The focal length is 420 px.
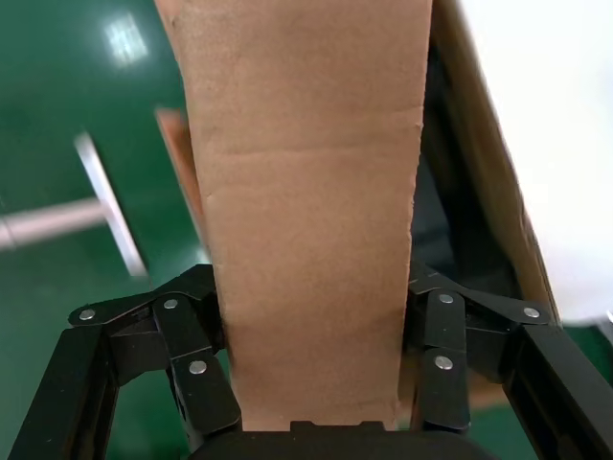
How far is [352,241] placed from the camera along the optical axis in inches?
4.56

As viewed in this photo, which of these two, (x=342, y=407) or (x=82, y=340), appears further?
(x=342, y=407)

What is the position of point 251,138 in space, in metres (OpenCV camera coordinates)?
(-0.014, -0.022, 0.102)

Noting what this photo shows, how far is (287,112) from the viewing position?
101 millimetres

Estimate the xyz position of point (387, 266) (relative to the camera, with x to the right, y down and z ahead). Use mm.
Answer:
(23, 11, 120)

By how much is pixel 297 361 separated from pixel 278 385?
11 millimetres

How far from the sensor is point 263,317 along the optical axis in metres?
0.123

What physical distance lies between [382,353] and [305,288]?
35 mm

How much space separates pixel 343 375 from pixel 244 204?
6.6 centimetres

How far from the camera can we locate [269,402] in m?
0.136

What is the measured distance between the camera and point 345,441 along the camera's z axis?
0.072 meters

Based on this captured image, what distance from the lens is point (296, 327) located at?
0.411 feet

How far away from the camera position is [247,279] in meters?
0.117

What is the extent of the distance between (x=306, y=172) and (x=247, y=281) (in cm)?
3.5

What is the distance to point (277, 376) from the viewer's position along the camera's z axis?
13.2 centimetres

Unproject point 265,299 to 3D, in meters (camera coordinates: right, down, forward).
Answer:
(-0.012, 0.020, 0.120)

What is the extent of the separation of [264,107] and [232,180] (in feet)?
0.065

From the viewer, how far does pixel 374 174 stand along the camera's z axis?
0.109 m

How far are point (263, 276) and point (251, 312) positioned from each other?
13mm
